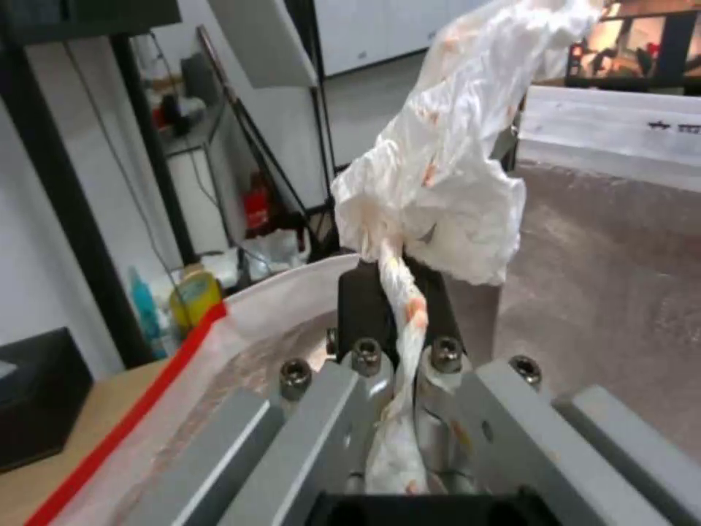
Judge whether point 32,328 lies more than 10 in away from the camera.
yes
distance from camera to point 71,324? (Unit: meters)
0.724
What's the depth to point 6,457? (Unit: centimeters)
50.5
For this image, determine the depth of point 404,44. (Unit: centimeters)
251.1
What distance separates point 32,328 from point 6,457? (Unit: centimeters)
19.3
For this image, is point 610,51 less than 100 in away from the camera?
yes
